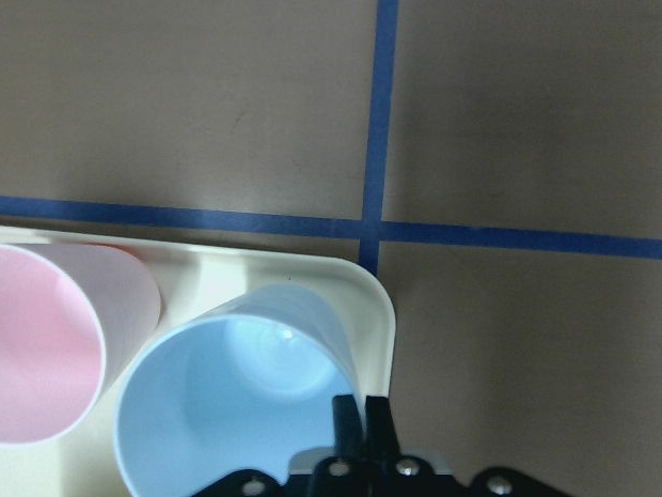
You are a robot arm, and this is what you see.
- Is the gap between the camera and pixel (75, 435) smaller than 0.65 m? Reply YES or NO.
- YES
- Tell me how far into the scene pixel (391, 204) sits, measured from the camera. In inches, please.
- 9.8 in
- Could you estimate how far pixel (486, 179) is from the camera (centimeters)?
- 24.6 cm
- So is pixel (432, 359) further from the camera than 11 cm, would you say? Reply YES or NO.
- YES
